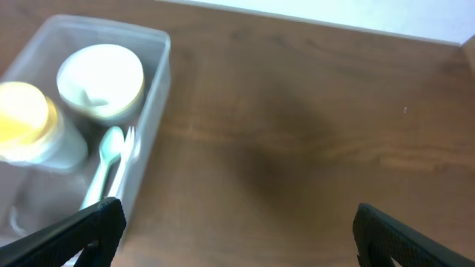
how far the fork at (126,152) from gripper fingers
31.7 cm
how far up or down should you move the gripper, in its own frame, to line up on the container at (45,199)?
15.0 cm down
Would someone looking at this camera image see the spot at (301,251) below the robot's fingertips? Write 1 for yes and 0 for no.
1
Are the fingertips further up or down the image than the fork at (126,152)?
down
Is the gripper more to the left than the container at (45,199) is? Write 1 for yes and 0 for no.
0
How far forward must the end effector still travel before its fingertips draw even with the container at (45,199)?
18.7 cm
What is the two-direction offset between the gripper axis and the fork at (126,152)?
16.7 cm left, 10.8 cm down
